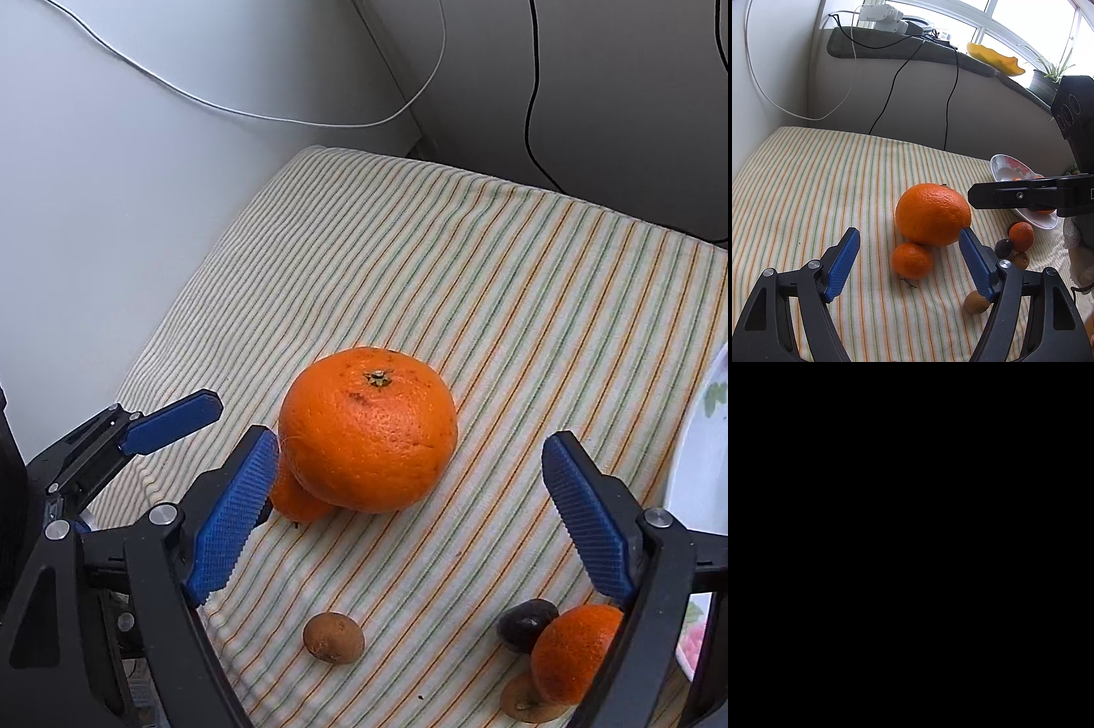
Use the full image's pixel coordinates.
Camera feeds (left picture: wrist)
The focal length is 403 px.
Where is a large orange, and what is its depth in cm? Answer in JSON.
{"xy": [368, 430], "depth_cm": 13.3}
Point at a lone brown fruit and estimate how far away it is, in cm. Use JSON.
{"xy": [334, 636], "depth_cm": 12.8}
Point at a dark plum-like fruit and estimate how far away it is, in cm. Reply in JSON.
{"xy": [526, 625], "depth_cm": 11.0}
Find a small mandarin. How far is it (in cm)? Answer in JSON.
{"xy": [293, 498], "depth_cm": 16.4}
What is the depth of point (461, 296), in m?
0.206
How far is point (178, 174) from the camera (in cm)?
29.2
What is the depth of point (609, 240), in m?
0.187
